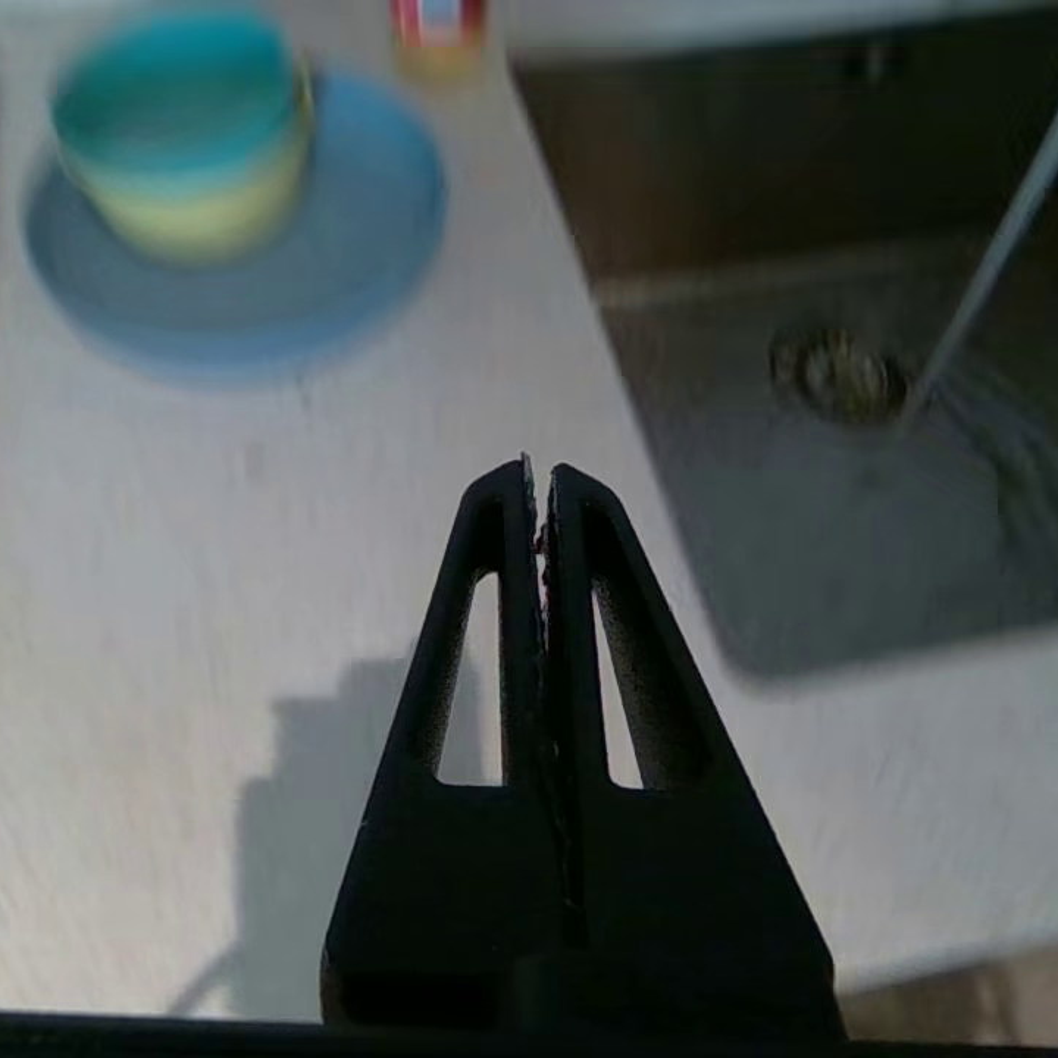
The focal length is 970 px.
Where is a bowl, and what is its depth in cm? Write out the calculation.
Location: (181, 100)
Edge pixels: (58, 138), (312, 138)
Span in the image = 312 - 58 = 254 px
Actual span ≈ 11.1 cm
Depth = focal length · actual span / span in the image = 970 · 11.1 / 254 = 42.4 cm
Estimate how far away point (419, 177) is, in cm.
47.5
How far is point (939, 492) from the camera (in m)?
0.69
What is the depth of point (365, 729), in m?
0.35
